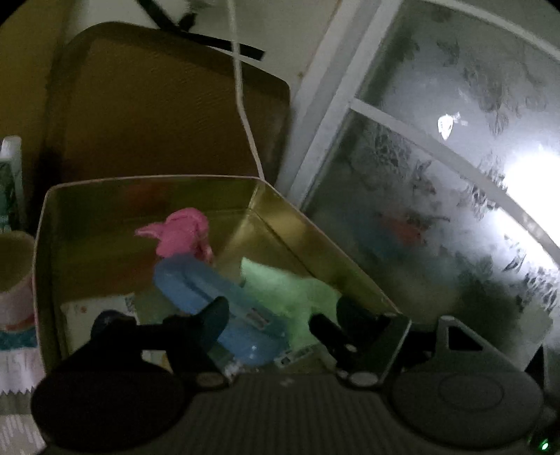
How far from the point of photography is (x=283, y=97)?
359 mm

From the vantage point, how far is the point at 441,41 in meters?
0.26

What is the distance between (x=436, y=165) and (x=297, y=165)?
0.843 ft

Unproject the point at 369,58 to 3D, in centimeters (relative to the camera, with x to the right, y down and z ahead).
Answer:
(14.2, -31.2, 35.5)

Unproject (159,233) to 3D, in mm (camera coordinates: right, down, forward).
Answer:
(-132, -7, 247)

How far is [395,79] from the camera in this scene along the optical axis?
340mm

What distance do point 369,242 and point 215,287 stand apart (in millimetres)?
294

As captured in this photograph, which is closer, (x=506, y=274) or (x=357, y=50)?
(x=506, y=274)

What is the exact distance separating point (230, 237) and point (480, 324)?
1.302 feet

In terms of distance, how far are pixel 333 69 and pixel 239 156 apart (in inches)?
8.91

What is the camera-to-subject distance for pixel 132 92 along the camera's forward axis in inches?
8.91

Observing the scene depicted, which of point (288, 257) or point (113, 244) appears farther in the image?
point (288, 257)

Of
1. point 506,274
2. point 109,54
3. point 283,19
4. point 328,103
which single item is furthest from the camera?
point 328,103

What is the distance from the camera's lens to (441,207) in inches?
13.06

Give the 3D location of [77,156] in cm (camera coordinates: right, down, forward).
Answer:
(-25.3, -10.1, 22.6)

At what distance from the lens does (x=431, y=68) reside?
29.2cm

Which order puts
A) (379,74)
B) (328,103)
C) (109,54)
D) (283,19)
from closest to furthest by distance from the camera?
(109,54), (283,19), (379,74), (328,103)

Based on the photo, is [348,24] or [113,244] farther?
[348,24]

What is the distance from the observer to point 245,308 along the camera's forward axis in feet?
0.68

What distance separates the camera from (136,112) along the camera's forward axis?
0.24 meters

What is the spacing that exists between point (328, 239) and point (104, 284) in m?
0.25

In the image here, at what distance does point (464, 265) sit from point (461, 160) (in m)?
0.15

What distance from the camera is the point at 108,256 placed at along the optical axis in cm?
23.2
